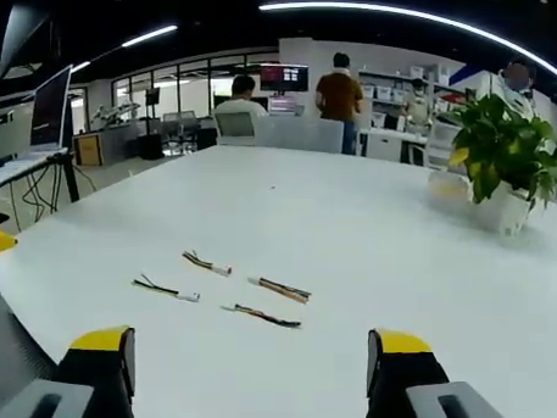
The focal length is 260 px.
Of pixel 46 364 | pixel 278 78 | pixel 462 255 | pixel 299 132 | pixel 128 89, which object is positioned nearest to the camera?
pixel 46 364

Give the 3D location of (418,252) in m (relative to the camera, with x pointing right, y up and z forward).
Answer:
(0.244, -0.072, 0.394)

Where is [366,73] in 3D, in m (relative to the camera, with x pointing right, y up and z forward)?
(1.951, 2.880, 4.769)

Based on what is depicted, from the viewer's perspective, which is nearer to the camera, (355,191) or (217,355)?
(217,355)

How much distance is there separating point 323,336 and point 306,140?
1125mm

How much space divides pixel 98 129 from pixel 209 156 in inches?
189.41

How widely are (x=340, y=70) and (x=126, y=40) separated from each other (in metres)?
4.363

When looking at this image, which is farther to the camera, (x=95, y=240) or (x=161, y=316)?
(x=95, y=240)

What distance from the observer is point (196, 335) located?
231 millimetres

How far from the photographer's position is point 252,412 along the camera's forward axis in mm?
159

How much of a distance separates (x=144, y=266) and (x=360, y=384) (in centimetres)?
31.7

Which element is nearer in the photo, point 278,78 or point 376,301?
point 376,301

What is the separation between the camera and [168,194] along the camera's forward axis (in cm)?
61.3

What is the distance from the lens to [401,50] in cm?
437.6

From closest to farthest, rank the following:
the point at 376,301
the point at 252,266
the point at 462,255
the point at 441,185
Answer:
the point at 376,301 → the point at 252,266 → the point at 462,255 → the point at 441,185

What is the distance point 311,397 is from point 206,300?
0.166 meters

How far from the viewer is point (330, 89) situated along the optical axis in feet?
7.695

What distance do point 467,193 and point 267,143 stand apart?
1.019 m

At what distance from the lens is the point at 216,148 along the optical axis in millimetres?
1267

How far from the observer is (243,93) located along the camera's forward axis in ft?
7.337

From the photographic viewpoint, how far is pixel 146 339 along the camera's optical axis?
21.5 cm

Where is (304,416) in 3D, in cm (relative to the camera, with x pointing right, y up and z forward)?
(2.7, -16.5, 15.8)

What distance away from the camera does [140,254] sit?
0.359 metres
